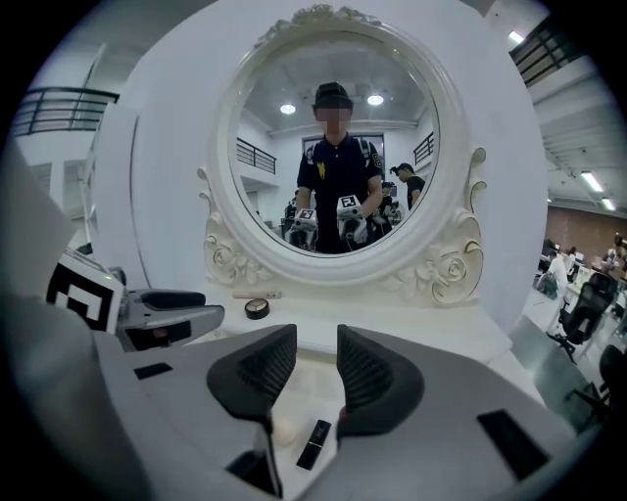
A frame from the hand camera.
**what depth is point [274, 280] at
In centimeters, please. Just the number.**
32.9

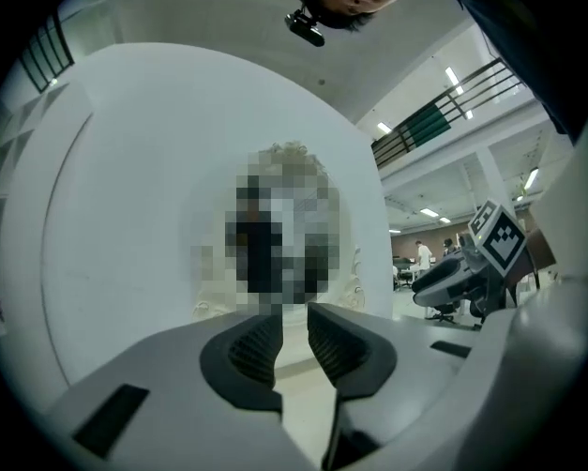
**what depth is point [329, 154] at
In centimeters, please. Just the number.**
69.8

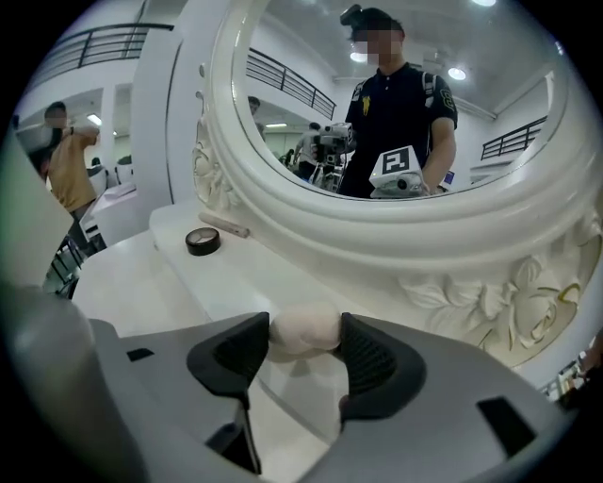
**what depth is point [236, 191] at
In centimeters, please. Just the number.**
17.7

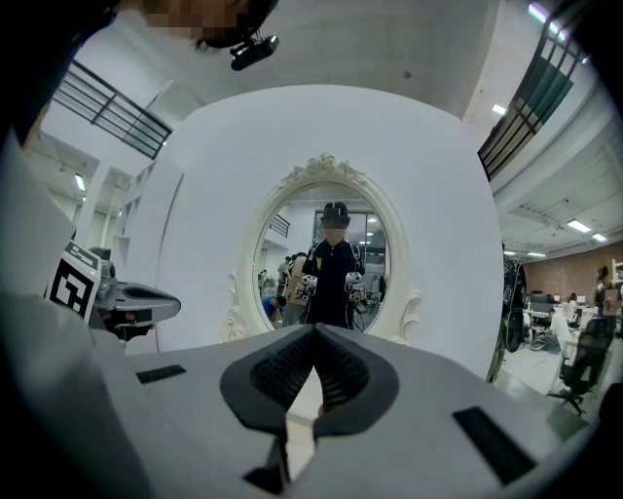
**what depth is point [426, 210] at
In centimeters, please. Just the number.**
39.9

